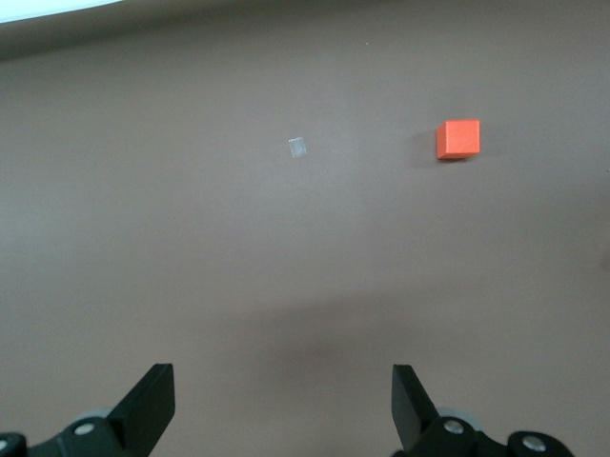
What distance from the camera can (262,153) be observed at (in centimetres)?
60.0

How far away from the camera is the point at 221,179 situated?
60.5 cm

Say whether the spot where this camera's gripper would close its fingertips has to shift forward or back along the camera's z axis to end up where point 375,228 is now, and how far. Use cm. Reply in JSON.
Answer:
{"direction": "forward", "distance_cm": 43.3}

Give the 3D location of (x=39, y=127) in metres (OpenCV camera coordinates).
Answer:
(-0.451, -0.178, 0.616)

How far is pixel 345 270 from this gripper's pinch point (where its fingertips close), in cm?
44.4

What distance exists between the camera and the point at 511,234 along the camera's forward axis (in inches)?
23.16

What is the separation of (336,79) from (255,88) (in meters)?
0.13

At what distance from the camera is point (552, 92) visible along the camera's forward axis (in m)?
0.57

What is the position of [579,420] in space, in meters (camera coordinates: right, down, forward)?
(0.440, 0.305, 0.596)

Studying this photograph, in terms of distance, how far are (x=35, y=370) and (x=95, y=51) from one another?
55.5 cm

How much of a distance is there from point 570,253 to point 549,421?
276mm

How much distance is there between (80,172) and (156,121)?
0.16 meters

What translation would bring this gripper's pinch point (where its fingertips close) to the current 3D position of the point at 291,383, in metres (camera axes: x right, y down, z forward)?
(-0.018, 0.190, 0.452)

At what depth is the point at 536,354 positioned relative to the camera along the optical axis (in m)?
0.59

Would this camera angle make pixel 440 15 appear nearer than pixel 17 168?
Yes

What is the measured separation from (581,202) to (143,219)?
710mm

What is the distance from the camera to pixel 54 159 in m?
0.62

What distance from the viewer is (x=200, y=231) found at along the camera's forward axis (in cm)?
61.1

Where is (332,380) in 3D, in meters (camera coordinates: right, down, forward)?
(0.040, 0.246, 0.612)

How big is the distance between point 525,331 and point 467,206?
22.6 centimetres

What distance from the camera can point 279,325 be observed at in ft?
2.01

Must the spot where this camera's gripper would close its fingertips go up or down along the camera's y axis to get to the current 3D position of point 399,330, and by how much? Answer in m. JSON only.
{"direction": "down", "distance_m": 0.099}

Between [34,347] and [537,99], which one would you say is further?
[34,347]

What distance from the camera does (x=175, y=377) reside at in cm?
62.5
